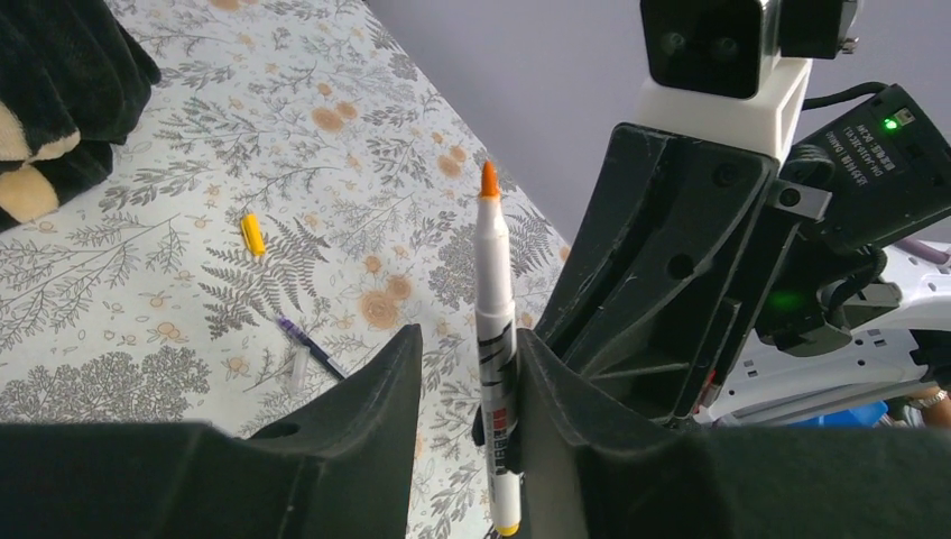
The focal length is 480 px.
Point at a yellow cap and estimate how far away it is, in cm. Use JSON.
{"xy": [249, 224], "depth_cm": 46.6}
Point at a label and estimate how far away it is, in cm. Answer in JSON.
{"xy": [860, 154], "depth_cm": 19.7}
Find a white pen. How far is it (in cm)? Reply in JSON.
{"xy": [494, 264], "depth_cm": 10.9}
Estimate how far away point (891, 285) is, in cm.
27.6
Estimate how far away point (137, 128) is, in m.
0.46
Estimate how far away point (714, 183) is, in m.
0.16
